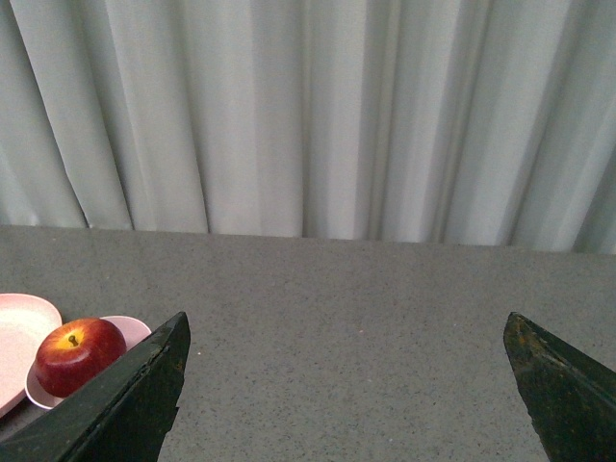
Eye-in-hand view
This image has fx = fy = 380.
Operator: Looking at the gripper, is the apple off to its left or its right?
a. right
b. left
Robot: b. left
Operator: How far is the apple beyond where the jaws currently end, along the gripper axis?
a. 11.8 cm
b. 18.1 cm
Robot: b. 18.1 cm
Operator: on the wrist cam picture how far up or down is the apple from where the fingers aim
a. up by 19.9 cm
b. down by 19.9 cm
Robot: b. down by 19.9 cm
